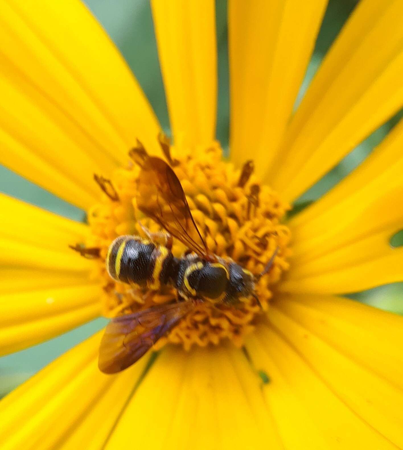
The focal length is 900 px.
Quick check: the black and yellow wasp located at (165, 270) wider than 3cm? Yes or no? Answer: no
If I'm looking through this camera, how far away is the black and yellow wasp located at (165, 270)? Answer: 6.7cm
